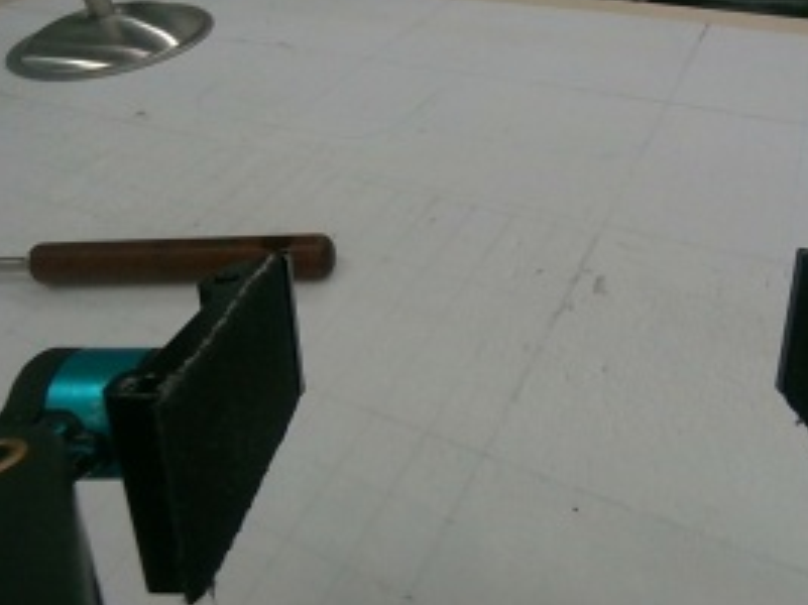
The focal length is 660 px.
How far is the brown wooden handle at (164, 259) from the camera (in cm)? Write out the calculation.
Physical size ≈ 12.5 cm
Opposite edges: (28, 262), (334, 256)
Size in the image = √((334 - 28)² + (262 - 256)²) = 306 px
Distance = focal length · physical size / size in the image = 660 · 12.5 / 306 = 27.0 cm
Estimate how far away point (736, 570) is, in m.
0.173
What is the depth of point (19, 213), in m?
0.322
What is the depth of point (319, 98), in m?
0.402
